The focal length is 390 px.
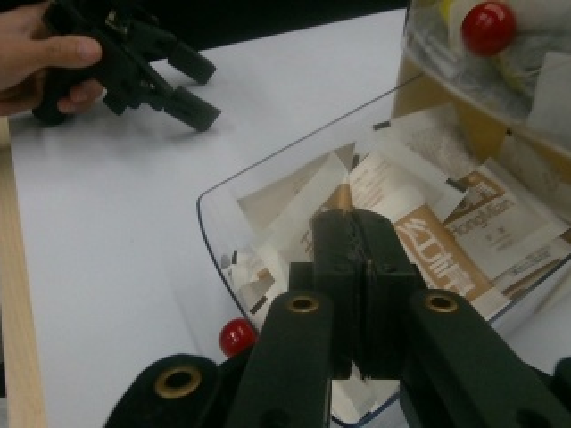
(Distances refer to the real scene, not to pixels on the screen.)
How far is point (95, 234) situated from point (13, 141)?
0.137 m

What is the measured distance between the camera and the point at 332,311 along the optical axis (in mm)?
69

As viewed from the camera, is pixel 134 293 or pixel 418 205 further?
pixel 134 293

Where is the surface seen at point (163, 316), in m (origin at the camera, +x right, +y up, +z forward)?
(-0.063, -0.053, 0.205)

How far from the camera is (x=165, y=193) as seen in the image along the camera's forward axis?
270mm

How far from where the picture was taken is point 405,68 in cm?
20.0

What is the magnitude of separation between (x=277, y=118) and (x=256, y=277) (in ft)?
0.641

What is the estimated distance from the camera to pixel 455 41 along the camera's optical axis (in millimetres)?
148

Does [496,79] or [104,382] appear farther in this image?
[104,382]

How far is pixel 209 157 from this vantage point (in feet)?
0.980

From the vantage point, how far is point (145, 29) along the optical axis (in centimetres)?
32.5

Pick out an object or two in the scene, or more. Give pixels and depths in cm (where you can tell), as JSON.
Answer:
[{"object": "tea-bag packet", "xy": [432, 245], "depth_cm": 15.3}, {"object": "clear pulled-out drawer", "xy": [225, 241]}, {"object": "paper sachet", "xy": [345, 197]}]

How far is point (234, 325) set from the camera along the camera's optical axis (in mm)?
159

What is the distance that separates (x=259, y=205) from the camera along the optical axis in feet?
0.638

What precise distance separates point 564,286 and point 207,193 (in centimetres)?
16.2

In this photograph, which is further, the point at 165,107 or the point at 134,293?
the point at 165,107

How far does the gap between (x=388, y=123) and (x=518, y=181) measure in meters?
0.071

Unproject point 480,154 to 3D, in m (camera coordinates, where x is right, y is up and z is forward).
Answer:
(0.102, 0.031, 0.195)
